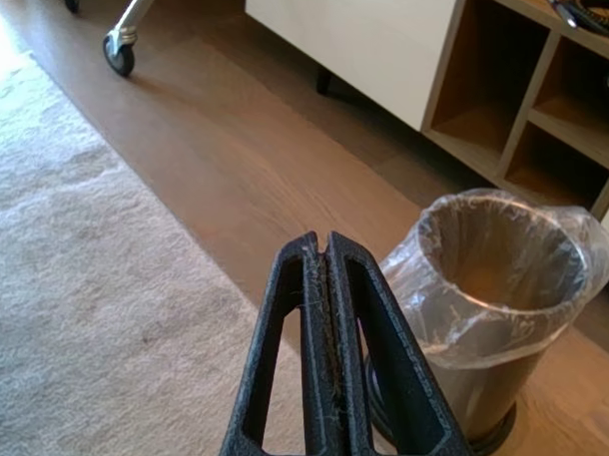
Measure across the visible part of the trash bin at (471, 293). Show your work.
Physical size ≈ 19.5 cm
Edge pixels: (398, 245), (549, 344)
Size in the image = √((549 − 398)² + (344 − 245)²) = 181 px
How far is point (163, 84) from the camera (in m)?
1.556
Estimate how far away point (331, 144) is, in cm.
143.8
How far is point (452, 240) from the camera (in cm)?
83.3
